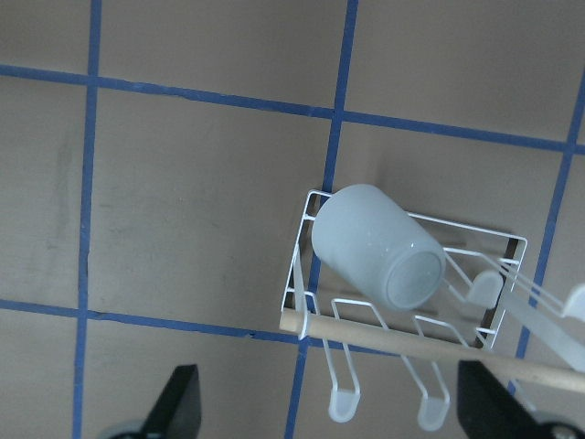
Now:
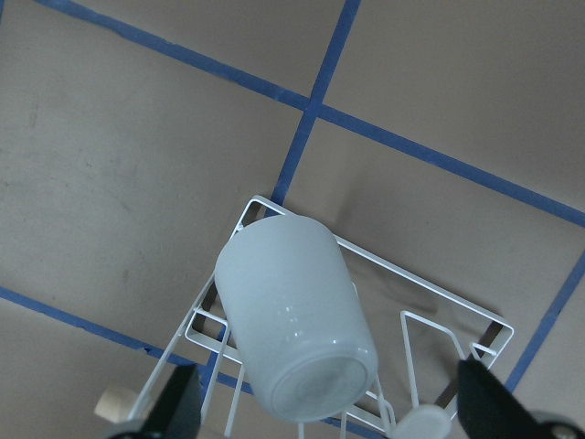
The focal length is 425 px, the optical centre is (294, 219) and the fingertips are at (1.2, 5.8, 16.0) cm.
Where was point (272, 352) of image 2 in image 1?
[376, 264]
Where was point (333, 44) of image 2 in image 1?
[341, 66]
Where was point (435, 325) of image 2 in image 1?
[468, 252]
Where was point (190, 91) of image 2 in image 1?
[246, 126]
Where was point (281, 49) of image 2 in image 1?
[305, 80]
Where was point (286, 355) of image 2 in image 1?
[386, 262]
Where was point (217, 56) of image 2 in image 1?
[261, 96]
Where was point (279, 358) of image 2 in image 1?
[382, 265]
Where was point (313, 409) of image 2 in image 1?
[413, 296]
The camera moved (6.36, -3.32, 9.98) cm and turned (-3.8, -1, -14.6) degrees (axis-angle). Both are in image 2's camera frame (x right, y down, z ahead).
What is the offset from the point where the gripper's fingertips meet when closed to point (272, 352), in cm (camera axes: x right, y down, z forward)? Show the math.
Match in image 1: (376, 264)
Lens distortion: small
With the camera's turn undone = (376, 264) rotated by (3.8, 1, 14.6) degrees = (373, 256)
Shift in x = 373 - 272 = 101 px
Pixels from centre = 373 - 294 = 79 px
Depth = (focal length * move right - pixels from centre * move ahead) / shift = (425 * 6.36 - 79 * 9.98) / 101 = (2703 - 788.42) / 101 = 1914.58 / 101 = 19.0 cm
Right of the camera = (x - centre x) * depth / focal length = (272 - 294) * 19.0 / 425 = -1.0 cm
Down from the camera = (y - centre y) * depth / focal length = (352 - 219) * 19.0 / 425 = 5.9 cm
Offset = (right, down, depth) - fingertips = (-1.0, 5.9, 19.0) - (1.2, 5.8, 16.0) = (-2.2, 0.1, 3.0) cm
Between the fingers? no
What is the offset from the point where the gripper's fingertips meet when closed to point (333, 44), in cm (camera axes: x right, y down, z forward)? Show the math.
Match in image 1: (341, 66)
Lens distortion: small
With the camera's turn undone = (341, 66) rotated by (3.8, 1, 14.6) degrees = (392, 52)
Shift in x = 392 - 333 = 59 px
Pixels from centre = 392 - 294 = 98 px
Depth = (focal length * move right - pixels from centre * move ahead) / shift = (425 * 6.36 - 98 * 9.98) / 59 = (2703 - 978.04) / 59 = 1724.96 / 59 = 29.2 cm
Right of the camera = (x - centre x) * depth / focal length = (333 - 294) * 29.2 / 425 = 2.7 cm
Down from the camera = (y - centre y) * depth / focal length = (44 - 219) * 29.2 / 425 = -12.0 cm
Offset = (right, down, depth) - fingertips = (2.7, -12.0, 29.2) - (1.2, 5.8, 16.0) = (1.5, -17.8, 13.2) cm
Between the fingers? no
